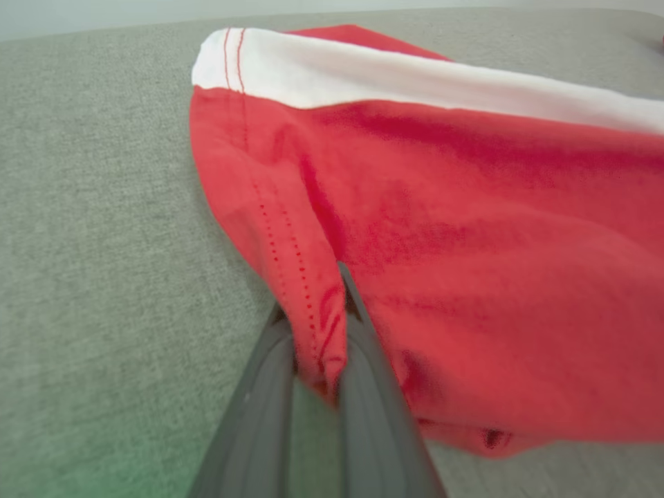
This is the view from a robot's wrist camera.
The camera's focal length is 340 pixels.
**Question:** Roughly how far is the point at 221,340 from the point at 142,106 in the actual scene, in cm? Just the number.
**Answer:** 11.2

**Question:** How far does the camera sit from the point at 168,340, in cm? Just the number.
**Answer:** 8.8

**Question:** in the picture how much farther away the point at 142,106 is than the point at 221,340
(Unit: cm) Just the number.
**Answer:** 4.9

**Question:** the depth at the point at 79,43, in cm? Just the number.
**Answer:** 16.4

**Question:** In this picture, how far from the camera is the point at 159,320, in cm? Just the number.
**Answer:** 9.0

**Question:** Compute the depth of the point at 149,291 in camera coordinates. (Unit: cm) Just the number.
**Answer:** 9.4

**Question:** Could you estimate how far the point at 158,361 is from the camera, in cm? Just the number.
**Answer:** 8.4

